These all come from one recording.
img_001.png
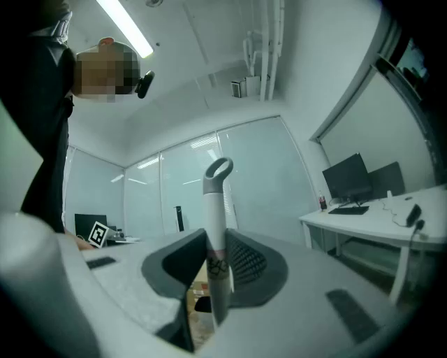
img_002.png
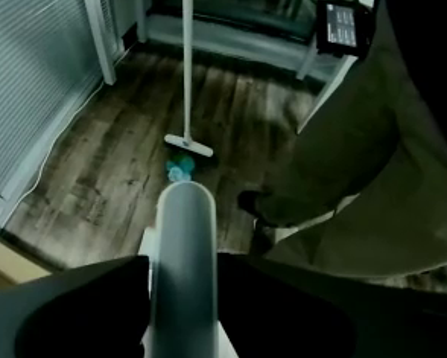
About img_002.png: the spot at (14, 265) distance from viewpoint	0.5 m
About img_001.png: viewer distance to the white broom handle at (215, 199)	0.1 m
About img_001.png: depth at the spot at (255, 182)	1.4 m
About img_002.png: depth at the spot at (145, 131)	1.0 m
